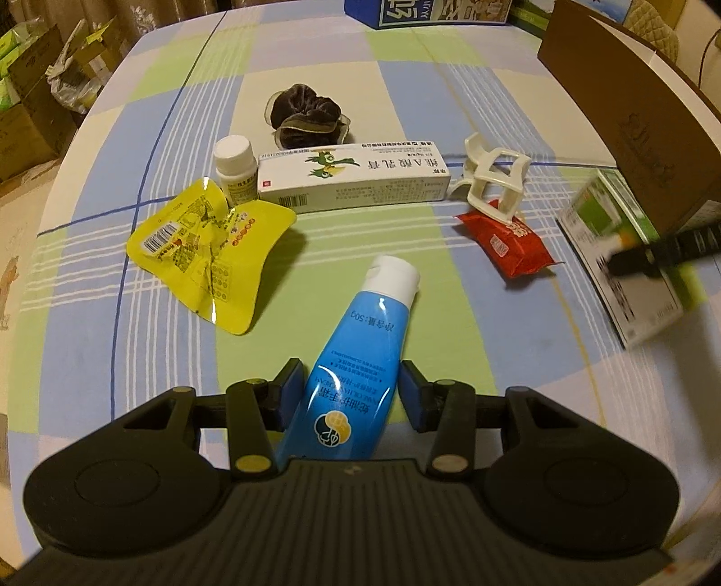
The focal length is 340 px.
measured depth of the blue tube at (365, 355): 6 inches
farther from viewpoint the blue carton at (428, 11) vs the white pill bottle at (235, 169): the blue carton
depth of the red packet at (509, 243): 7 inches
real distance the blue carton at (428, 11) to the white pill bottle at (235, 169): 16 inches
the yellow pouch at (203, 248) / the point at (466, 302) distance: 6 inches
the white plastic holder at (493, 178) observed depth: 7 inches
